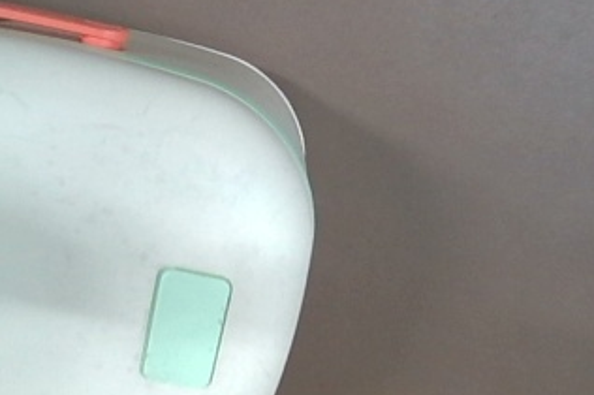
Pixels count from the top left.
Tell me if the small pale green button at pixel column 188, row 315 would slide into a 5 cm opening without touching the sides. Yes.
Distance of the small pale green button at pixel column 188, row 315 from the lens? I'd estimate 0.250 m.
